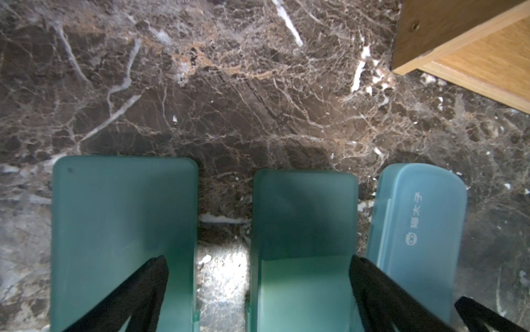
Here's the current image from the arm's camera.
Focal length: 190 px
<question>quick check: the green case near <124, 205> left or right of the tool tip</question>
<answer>left</answer>
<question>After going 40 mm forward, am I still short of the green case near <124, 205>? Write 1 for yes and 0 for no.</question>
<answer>0</answer>
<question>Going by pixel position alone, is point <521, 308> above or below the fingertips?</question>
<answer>below</answer>
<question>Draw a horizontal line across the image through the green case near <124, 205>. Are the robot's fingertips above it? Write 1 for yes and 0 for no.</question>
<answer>0</answer>
